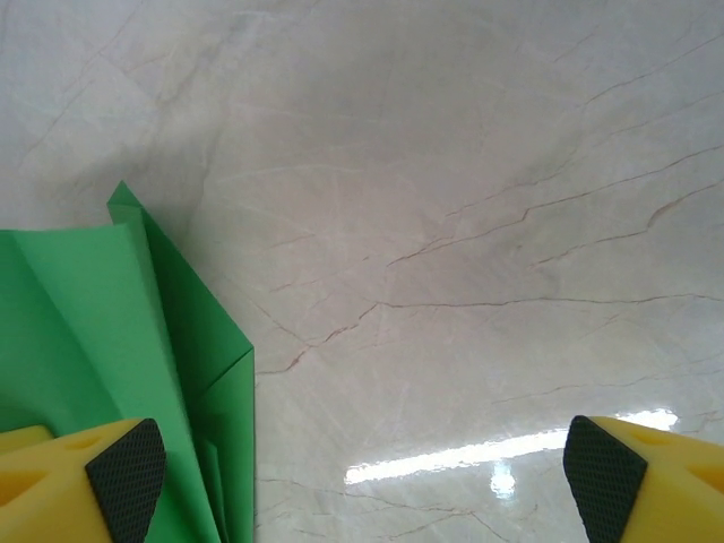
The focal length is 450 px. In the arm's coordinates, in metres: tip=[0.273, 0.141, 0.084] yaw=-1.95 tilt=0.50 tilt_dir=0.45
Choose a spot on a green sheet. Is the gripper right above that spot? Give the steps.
Green sheet: at (117, 333)
Spot straight below the gripper: (439, 343)
Error right in the image ≈ -0.121 m
Error up in the image ≈ 0.001 m
Image right, in the arm's axes = (cos(yaw), sin(yaw)) = (cos(-1.95), sin(-1.95)) = (-0.370, -0.929)
Image up, in the arm's axes = (-sin(yaw), cos(yaw)) = (0.929, -0.370)
Move = error right * image right + error up * image up = -0.121 * (-0.370, -0.929) + 0.001 * (0.929, -0.370) = (0.046, 0.112) m
Target = tip + move = (0.273, 0.141) + (0.046, 0.112) = (0.319, 0.253) m
Distance to move = sqrt(0.046^2 + 0.112^2) = 0.121 m
Lined up (within 0.02 m)? 0.121 >= 0.02, so no
